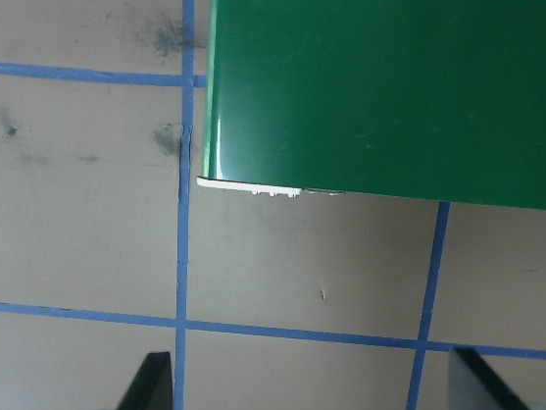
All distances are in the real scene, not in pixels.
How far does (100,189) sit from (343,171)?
235 millimetres

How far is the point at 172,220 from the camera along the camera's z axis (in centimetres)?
43.3

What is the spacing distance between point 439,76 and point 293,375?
31.8 cm

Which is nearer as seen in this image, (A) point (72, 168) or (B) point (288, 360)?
(A) point (72, 168)

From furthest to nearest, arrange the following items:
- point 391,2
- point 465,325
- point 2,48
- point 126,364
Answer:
point 126,364
point 465,325
point 2,48
point 391,2

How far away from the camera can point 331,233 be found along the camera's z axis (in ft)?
1.404

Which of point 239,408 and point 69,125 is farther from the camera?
point 239,408

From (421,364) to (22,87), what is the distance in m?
0.464

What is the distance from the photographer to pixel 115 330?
1.526ft

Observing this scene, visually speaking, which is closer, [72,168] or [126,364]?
[72,168]

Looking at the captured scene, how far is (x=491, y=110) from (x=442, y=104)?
3.5 cm

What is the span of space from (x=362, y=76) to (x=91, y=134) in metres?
0.251

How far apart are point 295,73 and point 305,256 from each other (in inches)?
7.18

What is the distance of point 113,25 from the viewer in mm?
392

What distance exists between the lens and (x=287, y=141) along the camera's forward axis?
0.336 m

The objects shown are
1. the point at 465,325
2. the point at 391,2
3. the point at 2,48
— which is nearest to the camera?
the point at 391,2

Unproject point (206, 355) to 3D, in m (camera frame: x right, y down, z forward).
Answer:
(-0.068, 0.154, 0.467)

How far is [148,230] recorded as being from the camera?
0.437 m

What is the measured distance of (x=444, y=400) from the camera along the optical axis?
0.465 metres

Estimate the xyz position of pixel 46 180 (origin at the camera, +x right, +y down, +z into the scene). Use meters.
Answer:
(-0.215, -0.023, 0.430)

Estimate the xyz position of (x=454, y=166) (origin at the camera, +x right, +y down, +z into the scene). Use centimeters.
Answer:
(13.4, -2.9, 33.3)

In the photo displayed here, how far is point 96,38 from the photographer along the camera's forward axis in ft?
1.297

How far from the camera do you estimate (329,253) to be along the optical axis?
43.3 centimetres
